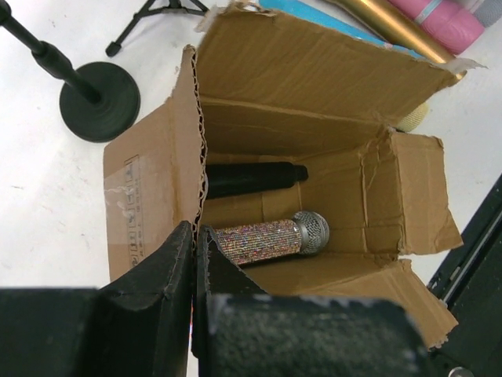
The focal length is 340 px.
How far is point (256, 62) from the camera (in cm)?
19.0
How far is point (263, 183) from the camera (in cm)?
33.8
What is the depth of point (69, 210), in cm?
45.7
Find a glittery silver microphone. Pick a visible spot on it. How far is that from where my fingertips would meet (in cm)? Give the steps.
Where the fingertips would meet: pixel (196, 231), depth ≈ 14.9 cm
Glittery silver microphone: pixel (255, 243), depth ≈ 32.2 cm
Forward = object depth − fingertip depth = 32.2 − 14.9 = 17.3 cm
Right of the fingertips ≈ 5.0 cm
Down from the fingertips ≈ 3.1 cm
Total distance = √(forward² + right² + down²) = √(17.3² + 5.0² + 3.1²) = 18.3 cm
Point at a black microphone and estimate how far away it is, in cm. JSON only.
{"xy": [234, 180], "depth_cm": 31.4}
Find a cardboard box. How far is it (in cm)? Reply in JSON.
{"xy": [289, 93], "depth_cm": 21.9}
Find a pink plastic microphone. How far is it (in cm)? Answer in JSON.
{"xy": [446, 21], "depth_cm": 39.7}
